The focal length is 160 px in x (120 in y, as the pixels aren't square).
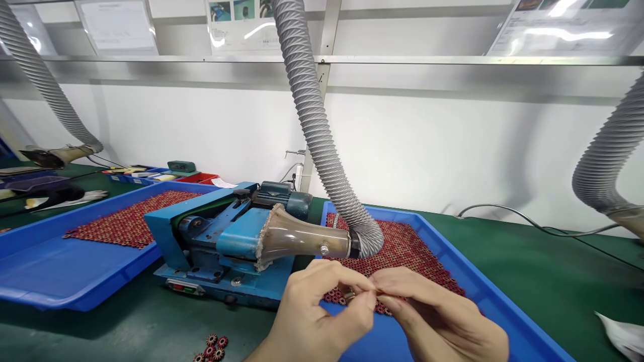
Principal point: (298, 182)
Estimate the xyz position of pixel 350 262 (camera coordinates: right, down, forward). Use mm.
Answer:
(142, 290, 432)

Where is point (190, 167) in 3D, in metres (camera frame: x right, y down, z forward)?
(-0.671, -0.123, 0.973)

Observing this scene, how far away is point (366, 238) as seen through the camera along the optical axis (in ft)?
1.046

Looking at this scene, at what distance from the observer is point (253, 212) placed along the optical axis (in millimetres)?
370

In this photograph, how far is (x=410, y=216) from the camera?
631mm

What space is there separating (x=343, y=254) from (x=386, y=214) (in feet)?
1.428

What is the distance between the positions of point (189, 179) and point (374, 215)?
101.9cm

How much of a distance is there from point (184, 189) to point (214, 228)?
24.59 inches

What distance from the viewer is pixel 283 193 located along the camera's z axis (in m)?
0.518

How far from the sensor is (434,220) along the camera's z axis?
81.9cm

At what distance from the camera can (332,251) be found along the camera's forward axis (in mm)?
308

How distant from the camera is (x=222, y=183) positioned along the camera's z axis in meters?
0.507

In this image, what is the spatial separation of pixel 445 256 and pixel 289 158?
736 millimetres

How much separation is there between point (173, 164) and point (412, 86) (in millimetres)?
1300

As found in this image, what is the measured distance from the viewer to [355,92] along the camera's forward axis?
0.639 m

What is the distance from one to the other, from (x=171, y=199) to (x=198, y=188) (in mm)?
127

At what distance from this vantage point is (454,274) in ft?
1.337

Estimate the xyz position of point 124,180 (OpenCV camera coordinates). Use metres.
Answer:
(-0.978, -0.014, 0.880)
